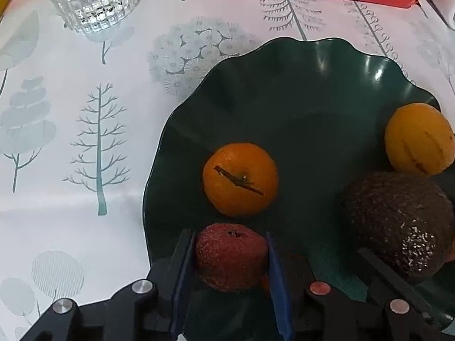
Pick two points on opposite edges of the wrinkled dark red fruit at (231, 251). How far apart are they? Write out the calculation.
True size ≈ 2.9 cm
Edges: (231, 223), (231, 292)
Size in the image = 292 − 223 = 69 px
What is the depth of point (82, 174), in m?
0.160
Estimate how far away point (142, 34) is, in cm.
19.3
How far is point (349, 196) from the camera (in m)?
0.134
